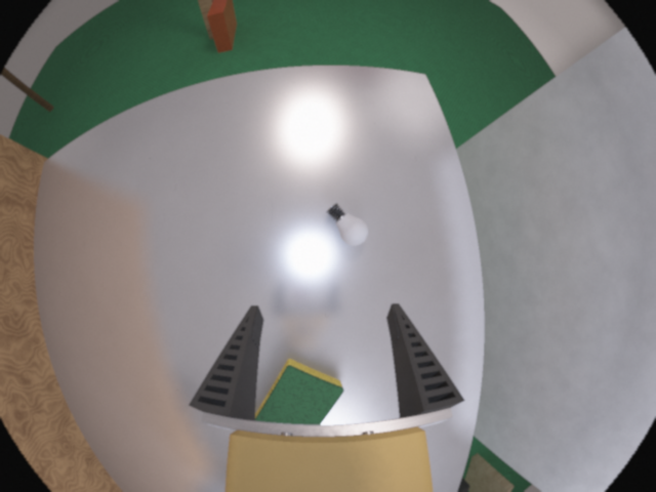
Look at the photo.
What distance is the point at (x=339, y=168) from the camera at (metres)?
Approximately 0.265 m
What is the Euclidean distance between the sponge at (x=299, y=396) and the bulb at (x=349, y=226) (metres)?
Approximately 0.194 m
Would the point at (x=424, y=336) be more than 0.1 m from the camera in this shot? Return a boolean.
True
Checking: how far is the sponge at (x=299, y=396) from my camera right now (metres)?
Approximately 0.215 m
What is the depth value of the bulb at (x=349, y=226) (metres)?
Approximately 0.232 m
Estimate, in the real 3D scene, the distance from the point at (x=365, y=119) to the point at (x=265, y=170). Report lengths in metres.
Approximately 0.150 m
Distance of the point at (x=335, y=153) relative to the point at (x=368, y=181) (metres)?
Approximately 0.054 m
